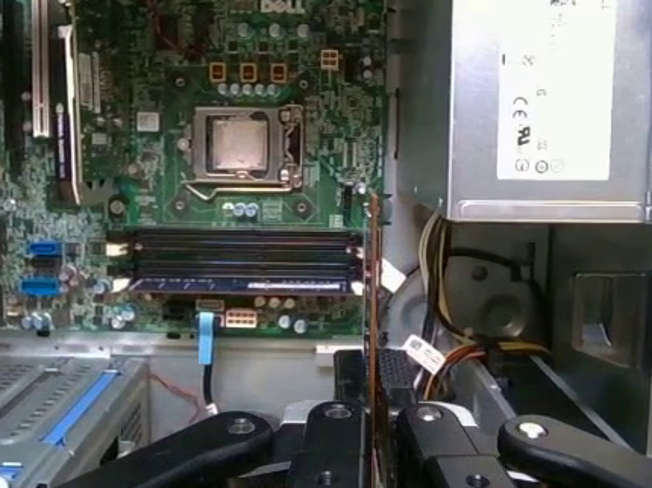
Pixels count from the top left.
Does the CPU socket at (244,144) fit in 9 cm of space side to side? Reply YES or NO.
YES

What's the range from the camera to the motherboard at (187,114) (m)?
0.37 m

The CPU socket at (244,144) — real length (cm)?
7 cm

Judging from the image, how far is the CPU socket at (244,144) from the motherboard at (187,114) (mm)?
41 mm

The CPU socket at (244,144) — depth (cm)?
36 cm

